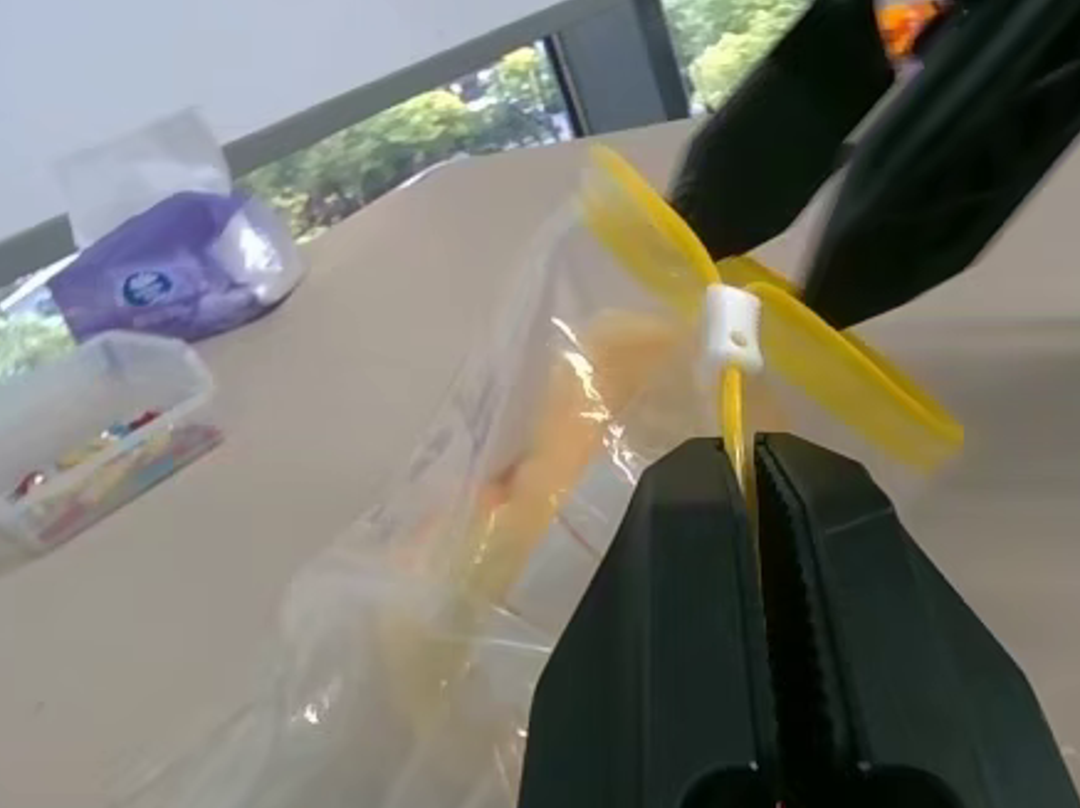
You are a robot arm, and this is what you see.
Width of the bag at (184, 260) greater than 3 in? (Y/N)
Y
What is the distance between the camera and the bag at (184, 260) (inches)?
21.2 in
